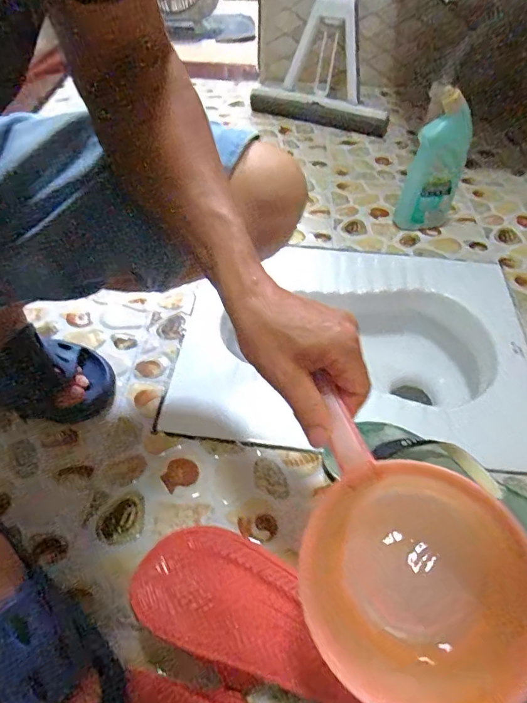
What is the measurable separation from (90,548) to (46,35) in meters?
0.478

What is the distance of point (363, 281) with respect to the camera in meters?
0.781

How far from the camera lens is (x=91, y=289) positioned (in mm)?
416

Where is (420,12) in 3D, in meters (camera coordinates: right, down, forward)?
(0.432, -0.935, 1.208)

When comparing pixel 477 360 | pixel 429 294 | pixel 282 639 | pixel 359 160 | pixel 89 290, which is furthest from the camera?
pixel 359 160

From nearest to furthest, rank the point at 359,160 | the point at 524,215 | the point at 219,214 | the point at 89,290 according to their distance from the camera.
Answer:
the point at 219,214
the point at 89,290
the point at 524,215
the point at 359,160

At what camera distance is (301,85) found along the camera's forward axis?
1203 millimetres

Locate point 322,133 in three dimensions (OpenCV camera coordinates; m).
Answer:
(0.154, -0.571, 1.145)

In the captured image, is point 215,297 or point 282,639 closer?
point 282,639

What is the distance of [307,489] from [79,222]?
372mm

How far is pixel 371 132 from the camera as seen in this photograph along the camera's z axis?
3.808 feet

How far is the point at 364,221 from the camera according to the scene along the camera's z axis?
882mm

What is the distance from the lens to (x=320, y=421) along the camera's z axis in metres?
0.315

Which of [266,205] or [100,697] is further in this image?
[266,205]

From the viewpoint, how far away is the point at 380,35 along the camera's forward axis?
4.321 ft

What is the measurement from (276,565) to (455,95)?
0.749 metres

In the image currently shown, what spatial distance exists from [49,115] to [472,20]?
1200 millimetres

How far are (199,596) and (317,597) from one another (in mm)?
118

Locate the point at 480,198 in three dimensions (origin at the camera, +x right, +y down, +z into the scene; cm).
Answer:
(47.9, -33.8, 96.6)

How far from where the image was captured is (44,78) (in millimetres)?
368

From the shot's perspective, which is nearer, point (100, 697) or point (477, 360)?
point (100, 697)

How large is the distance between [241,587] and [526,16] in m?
1.333

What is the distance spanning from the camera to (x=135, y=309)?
0.713 m
